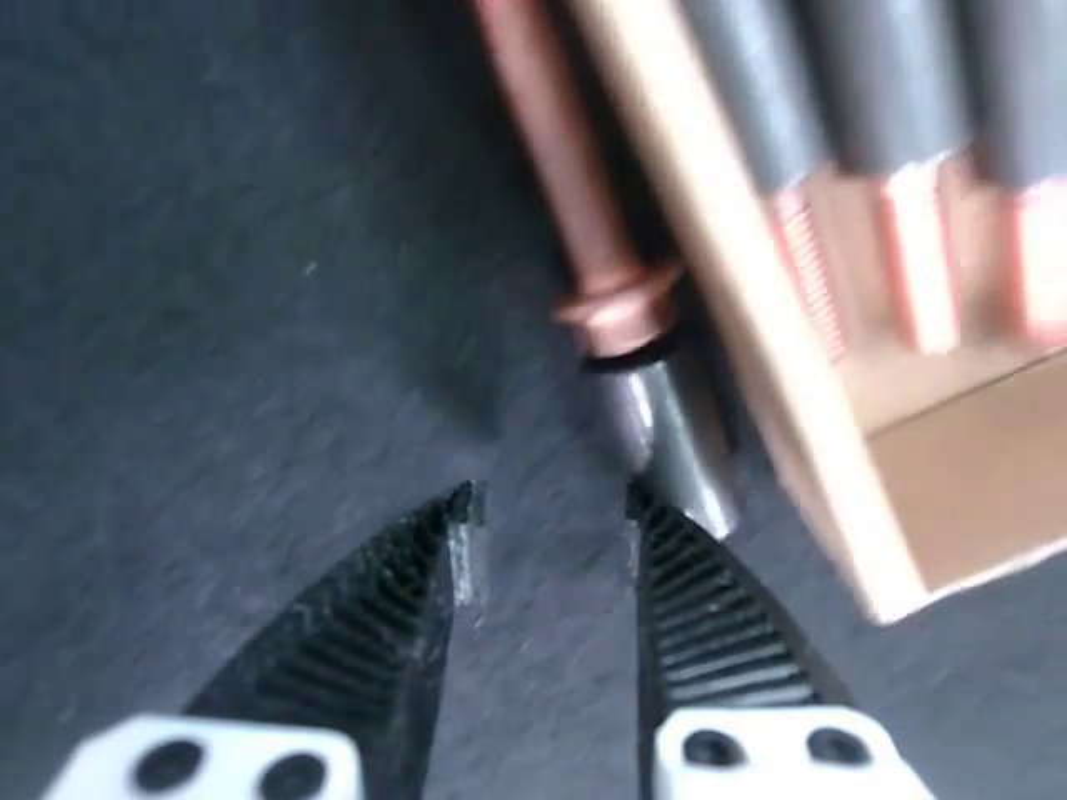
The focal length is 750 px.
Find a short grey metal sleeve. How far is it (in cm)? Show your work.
Position in the image: (751, 37)
Opposite edges: (723, 98), (807, 66)
Span in the image = sqrt((807 - 723)^2 + (98 - 66)^2) = 90 px
Actual span ≈ 1.2 cm
Depth = focal length * actual span / span in the image = 750 * 1.2 / 90 = 10.0 cm
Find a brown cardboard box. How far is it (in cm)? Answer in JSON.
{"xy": [921, 465], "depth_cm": 14.2}
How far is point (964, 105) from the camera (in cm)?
10.4
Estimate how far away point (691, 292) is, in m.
0.14
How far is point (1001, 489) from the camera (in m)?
0.13
